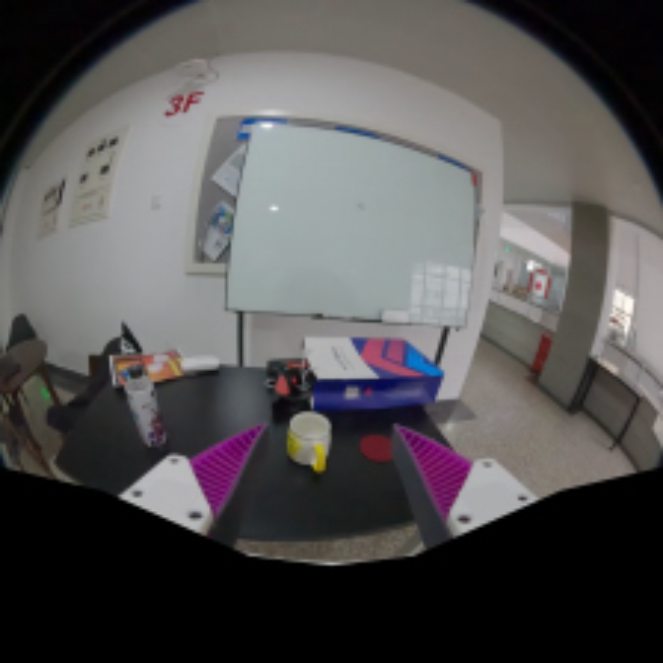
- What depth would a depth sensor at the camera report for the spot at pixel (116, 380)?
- 0.573 meters
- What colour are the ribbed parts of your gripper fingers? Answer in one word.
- Purple
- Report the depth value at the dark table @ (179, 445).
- 0.457 meters
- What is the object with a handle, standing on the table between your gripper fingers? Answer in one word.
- Mug
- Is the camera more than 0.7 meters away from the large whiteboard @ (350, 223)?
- yes
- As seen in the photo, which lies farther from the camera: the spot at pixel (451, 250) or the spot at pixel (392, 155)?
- the spot at pixel (451, 250)
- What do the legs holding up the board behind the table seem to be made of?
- Dark metal
